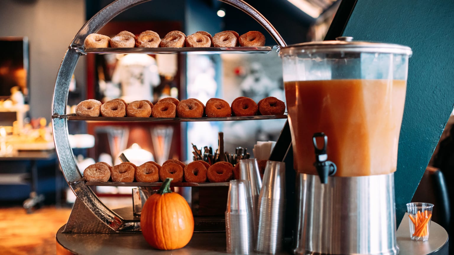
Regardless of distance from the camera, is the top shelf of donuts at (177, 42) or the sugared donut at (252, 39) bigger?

top shelf of donuts

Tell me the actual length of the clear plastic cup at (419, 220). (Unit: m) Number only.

0.10

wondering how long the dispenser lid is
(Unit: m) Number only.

0.29

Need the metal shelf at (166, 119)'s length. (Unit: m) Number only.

0.63

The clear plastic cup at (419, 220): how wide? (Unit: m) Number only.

0.06

